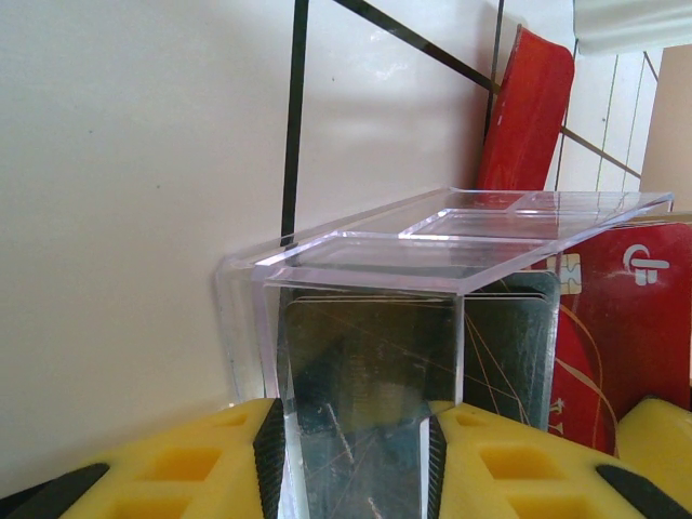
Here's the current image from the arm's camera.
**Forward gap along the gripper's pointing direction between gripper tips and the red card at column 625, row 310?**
0.019 meters

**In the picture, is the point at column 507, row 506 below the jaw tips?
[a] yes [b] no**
a

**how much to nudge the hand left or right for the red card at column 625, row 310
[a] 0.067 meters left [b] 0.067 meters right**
b

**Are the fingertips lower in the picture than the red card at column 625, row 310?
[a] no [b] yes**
b

